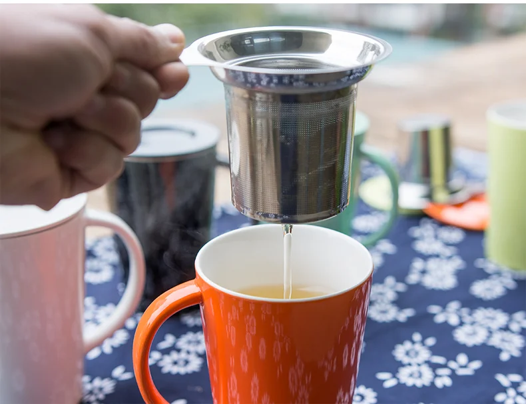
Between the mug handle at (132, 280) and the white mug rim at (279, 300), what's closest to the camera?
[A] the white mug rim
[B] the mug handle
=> [A]
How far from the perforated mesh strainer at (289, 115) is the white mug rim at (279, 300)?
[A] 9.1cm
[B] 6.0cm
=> [A]
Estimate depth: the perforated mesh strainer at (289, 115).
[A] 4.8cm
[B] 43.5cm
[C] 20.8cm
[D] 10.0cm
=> [B]
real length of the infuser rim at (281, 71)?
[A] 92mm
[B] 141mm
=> [A]
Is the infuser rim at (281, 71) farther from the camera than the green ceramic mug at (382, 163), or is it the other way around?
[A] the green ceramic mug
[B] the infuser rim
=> [A]
